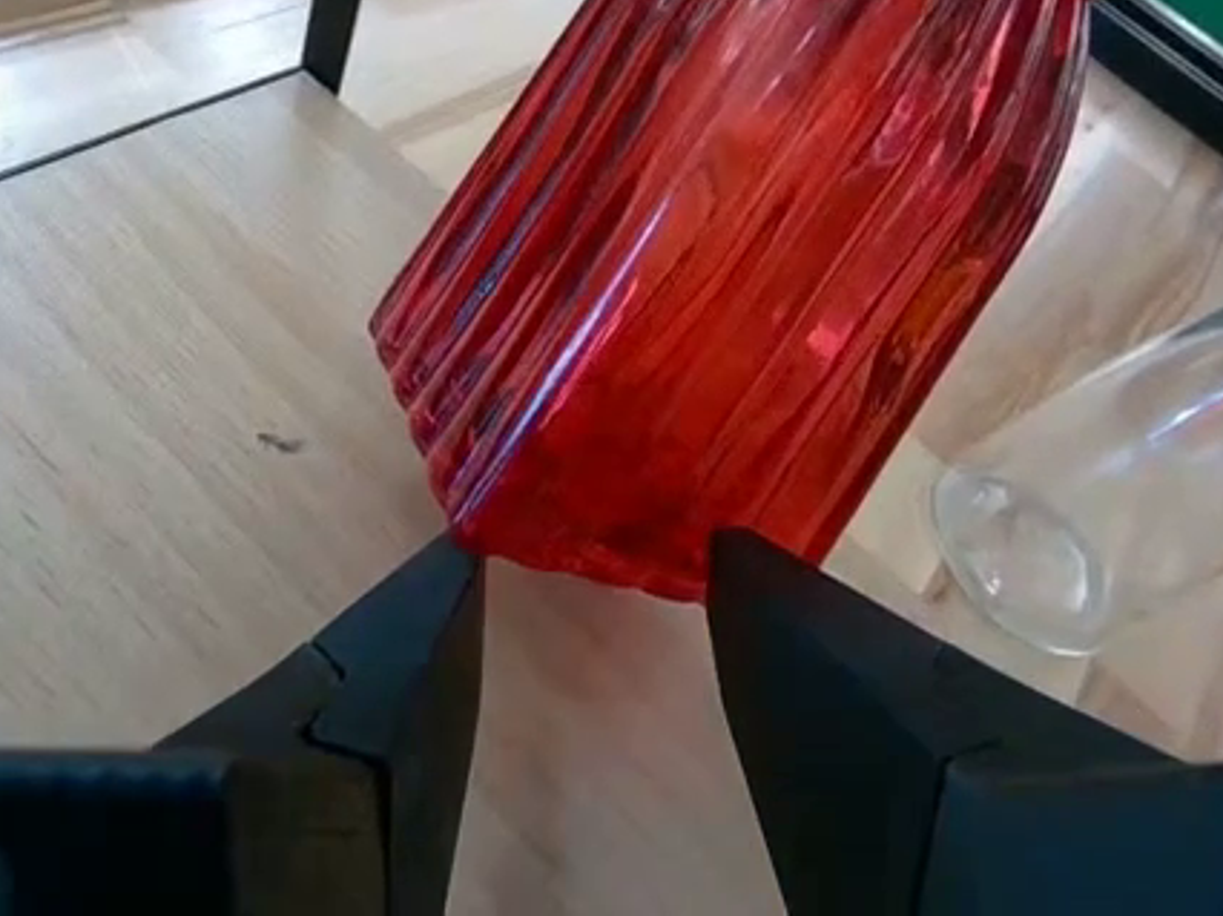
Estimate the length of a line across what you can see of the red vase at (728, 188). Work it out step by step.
True size ≈ 6.0 cm
Endpoints: (541, 70), (961, 336)
Size in pixels = √((961 − 541)² + (336 − 70)²) = 497 px
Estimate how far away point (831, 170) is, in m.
0.10
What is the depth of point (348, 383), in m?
0.15
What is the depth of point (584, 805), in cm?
12.0
